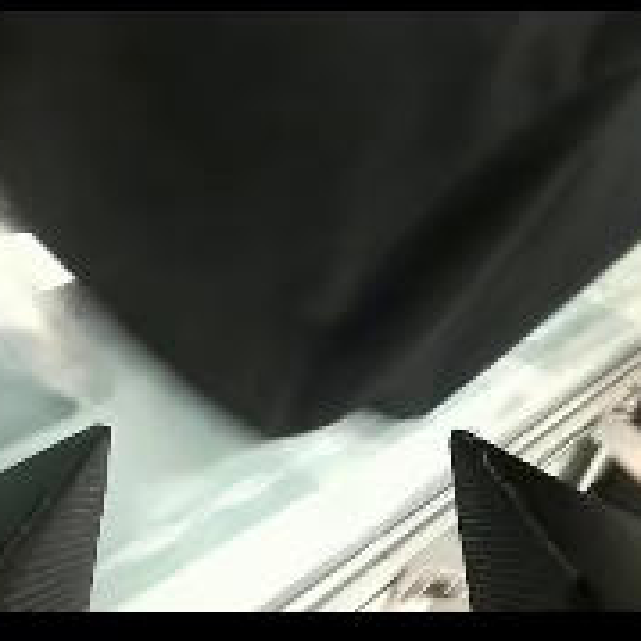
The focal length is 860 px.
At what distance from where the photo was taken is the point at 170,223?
17.3 centimetres

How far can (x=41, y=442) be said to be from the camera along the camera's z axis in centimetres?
17.6

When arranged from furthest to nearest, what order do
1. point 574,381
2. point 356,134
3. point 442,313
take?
1. point 574,381
2. point 442,313
3. point 356,134

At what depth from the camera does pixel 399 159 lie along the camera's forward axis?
228mm

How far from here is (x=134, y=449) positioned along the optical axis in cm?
20.2

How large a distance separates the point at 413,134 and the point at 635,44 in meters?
0.133

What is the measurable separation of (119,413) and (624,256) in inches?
12.79

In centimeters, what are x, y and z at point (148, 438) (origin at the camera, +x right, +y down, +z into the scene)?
(-4.1, 2.8, 20.4)

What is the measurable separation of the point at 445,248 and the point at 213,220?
114 millimetres

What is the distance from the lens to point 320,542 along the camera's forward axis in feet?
1.056

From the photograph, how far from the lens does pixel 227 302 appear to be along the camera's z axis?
0.202 m

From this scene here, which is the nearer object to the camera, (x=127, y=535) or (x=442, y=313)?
(x=127, y=535)

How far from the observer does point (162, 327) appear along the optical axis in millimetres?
188

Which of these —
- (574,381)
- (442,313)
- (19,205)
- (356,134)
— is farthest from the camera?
(574,381)

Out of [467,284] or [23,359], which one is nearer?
[23,359]

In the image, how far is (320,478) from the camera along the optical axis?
293 millimetres

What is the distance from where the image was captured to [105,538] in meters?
0.211

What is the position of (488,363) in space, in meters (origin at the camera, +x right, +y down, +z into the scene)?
(0.071, 0.018, 0.365)

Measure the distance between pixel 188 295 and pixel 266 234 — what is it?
0.98 inches

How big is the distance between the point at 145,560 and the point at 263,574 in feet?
0.243

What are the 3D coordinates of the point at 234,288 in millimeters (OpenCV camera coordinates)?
(-20, -8, 201)

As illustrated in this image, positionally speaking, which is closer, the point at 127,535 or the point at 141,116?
the point at 141,116

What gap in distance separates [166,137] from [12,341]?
0.156 ft
